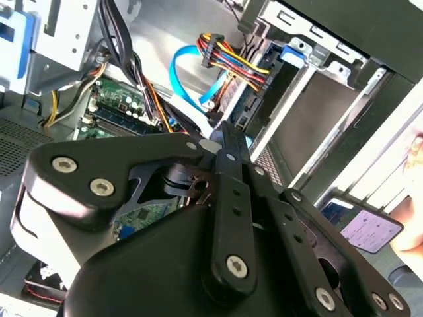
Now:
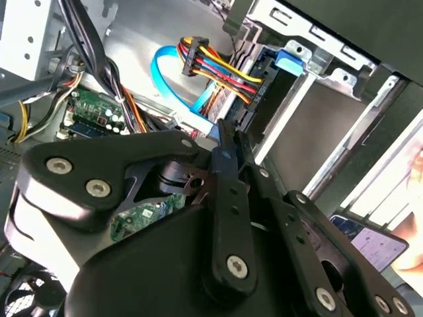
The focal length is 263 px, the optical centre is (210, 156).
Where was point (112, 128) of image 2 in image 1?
[131, 114]
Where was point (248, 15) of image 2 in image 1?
[258, 16]
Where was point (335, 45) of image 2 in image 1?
[331, 42]
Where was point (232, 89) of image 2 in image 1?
[244, 78]
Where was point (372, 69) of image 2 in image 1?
[363, 62]
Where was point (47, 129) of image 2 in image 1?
[73, 115]
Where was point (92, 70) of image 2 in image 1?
[119, 62]
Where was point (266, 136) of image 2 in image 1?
[272, 119]
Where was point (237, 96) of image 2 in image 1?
[248, 85]
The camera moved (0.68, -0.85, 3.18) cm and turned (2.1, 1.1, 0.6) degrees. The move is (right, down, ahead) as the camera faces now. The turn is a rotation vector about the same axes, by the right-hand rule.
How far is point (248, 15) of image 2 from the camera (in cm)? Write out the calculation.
Same point in image 1: (258, 16)
Lens distortion: small
Without the rotation = (258, 16) rotated by (-2.1, -1.1, -0.6) degrees = (251, 28)
Disparity in y = 28 − 15 = 13 px
Pixels from centre = 28 − 156 = -128 px
Depth = (focal length × move down − pixels from centre × move ahead) / disparity = (263 × (-0.85) − (-128) × 3.18) / 13 = (-223.55 − (-407.04)) / 13 = 183.49 / 13 = 14.1 cm
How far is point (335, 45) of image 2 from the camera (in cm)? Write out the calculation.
Same point in image 1: (331, 42)
Lens distortion: small
Without the rotation = (331, 42) rotated by (-2.1, -1.1, -0.6) degrees = (322, 53)
Disparity in x = 322 − 335 = -13 px
Pixels from centre = 322 − 210 = 112 px
Depth = (focal length × move right − pixels from centre × move ahead) / disparity = (263 × 0.68 − 112 × 3.18) / (-13) = (178.84 − 356.16) / (-13) = -177.32 / (-13) = 13.6 cm
